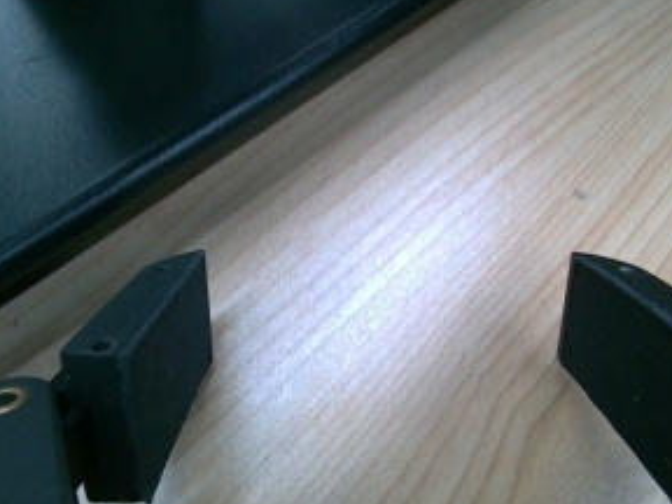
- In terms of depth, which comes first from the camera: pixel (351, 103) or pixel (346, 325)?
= pixel (346, 325)
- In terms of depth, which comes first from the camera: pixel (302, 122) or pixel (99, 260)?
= pixel (99, 260)
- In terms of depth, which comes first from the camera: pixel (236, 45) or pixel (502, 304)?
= pixel (502, 304)
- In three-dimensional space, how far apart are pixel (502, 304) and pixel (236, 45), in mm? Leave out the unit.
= 96
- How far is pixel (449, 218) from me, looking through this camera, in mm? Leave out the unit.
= 124
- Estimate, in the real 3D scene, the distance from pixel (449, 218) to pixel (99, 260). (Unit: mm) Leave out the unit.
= 83
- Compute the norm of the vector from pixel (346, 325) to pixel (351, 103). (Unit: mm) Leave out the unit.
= 67
